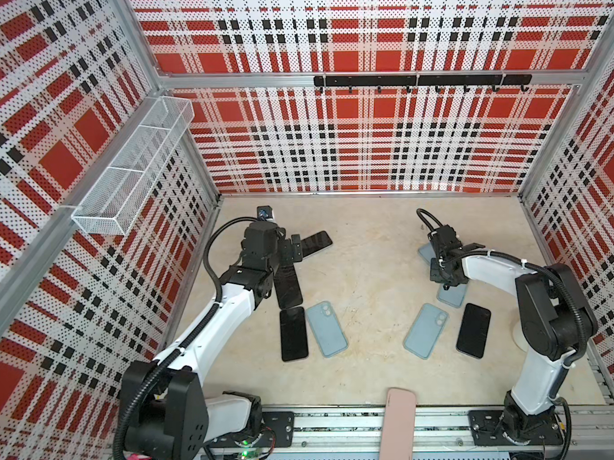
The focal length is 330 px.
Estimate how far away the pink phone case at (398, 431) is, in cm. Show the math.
Opposite edges: (382, 429), (415, 433)
Real size ≈ 7.3 cm
Size in pixels = √((415 - 382)² + (433 - 429)²) = 33 px
Depth = focal length · real size / size in pixels = 330 · 7.3 / 33 = 73.0 cm
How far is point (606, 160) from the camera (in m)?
0.872
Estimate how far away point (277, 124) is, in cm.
105.3
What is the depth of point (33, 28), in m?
0.581
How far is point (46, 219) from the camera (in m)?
0.598
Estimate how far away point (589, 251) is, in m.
0.939
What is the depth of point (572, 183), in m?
1.009
